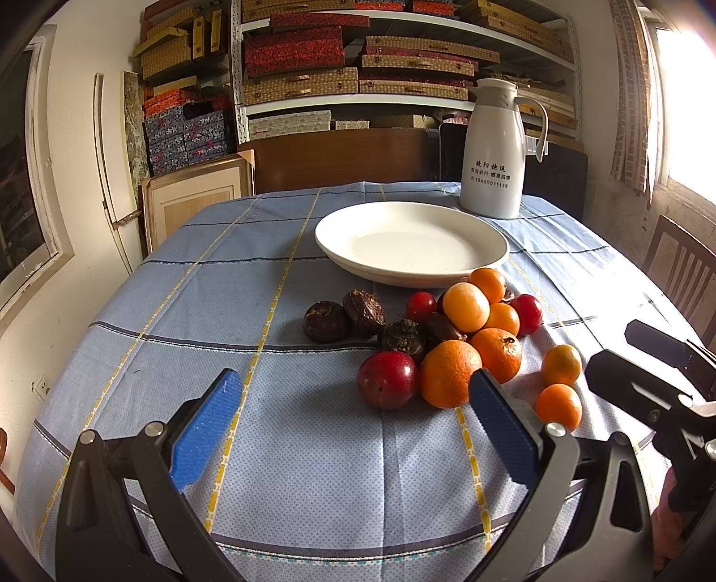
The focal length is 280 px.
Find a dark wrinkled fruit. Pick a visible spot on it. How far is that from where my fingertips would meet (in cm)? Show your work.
Where the fingertips would meet: pixel (353, 366), depth ≈ 13.1 cm
Dark wrinkled fruit: pixel (326, 322), depth ≈ 23.3 cm
Forward = object depth - fingertip depth = 23.3 - 13.1 = 10.2 cm
Right of the fingertips ≈ -2.3 cm
Down from the fingertips ≈ -1.2 cm
Total distance = sqrt(forward^2 + right^2 + down^2) = sqrt(10.2^2 + (-2.3)^2 + (-1.2)^2) = 10.5 cm
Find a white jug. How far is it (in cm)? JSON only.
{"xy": [496, 144], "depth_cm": 42.7}
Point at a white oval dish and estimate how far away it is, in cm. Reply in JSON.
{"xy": [391, 243], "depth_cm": 38.5}
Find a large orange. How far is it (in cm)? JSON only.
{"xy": [448, 366], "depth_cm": 16.0}
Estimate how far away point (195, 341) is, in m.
0.239
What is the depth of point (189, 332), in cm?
25.0
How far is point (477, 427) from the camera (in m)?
0.159
